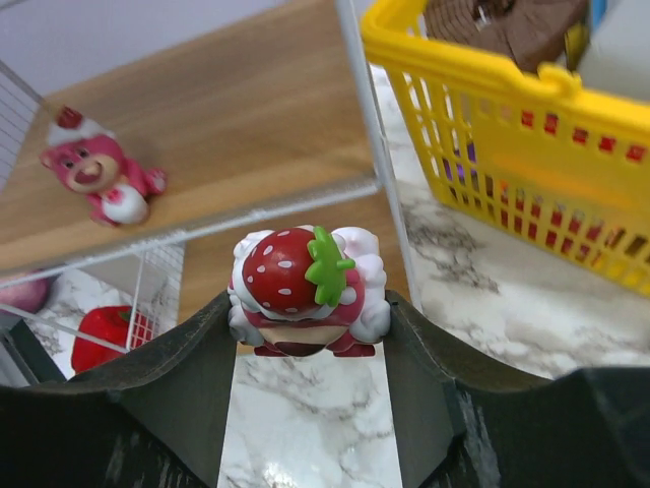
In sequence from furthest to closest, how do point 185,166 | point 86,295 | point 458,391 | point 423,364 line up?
1. point 86,295
2. point 185,166
3. point 423,364
4. point 458,391

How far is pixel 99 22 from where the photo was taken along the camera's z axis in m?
0.328

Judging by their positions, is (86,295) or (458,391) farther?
(86,295)

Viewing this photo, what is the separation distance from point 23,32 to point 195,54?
150 mm

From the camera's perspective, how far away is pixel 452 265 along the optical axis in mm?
437

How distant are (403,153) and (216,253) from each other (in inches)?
10.97

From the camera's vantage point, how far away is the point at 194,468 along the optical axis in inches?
3.66

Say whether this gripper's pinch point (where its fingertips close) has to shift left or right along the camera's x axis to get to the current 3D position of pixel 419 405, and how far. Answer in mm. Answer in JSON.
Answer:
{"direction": "right", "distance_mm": 27}

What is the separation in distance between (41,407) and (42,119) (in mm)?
393

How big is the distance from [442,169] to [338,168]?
217mm

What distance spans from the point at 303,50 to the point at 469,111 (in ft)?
0.418

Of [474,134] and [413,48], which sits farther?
[474,134]

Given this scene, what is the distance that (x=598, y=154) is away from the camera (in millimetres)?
247

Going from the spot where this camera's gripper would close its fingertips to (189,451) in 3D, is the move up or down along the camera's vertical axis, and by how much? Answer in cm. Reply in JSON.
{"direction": "down", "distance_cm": 2.7}

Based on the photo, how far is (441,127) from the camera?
1.092 ft

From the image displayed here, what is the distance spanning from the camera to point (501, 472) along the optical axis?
0.056m

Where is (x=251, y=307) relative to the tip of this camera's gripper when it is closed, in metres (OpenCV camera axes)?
(-0.016, -0.002, -0.033)

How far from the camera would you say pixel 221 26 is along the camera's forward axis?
1.066 ft

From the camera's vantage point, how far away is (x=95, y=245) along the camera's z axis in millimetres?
247

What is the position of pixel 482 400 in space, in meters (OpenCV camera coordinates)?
(0.021, 0.021, 0.053)

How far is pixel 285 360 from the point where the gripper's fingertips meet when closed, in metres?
0.315

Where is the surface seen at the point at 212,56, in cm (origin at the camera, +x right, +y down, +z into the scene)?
(-8.9, -14.7, 30.7)

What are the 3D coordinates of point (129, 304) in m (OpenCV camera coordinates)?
(-0.273, 0.080, 0.545)

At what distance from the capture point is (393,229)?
0.463 meters

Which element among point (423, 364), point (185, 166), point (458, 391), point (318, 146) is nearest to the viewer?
point (458, 391)

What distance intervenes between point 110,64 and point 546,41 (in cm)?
34.9

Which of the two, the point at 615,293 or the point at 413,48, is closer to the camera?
the point at 413,48
